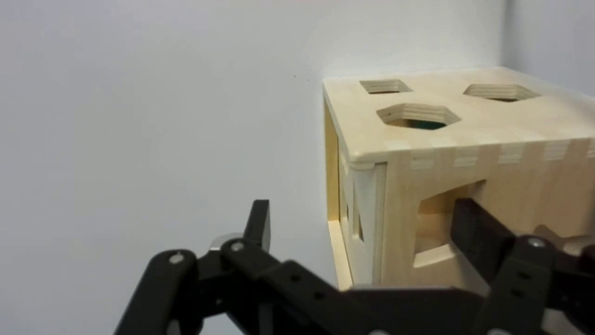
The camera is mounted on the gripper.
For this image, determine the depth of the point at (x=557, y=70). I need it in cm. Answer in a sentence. From the lens, the point at (x=557, y=70) is about 26.4 centimetres away.
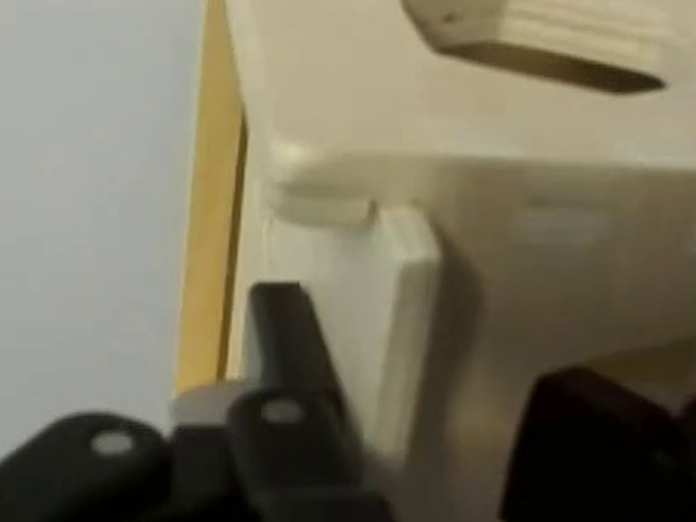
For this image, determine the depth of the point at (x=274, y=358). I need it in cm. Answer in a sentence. From the lens, the point at (x=274, y=358) is about 14.4 centimetres away.
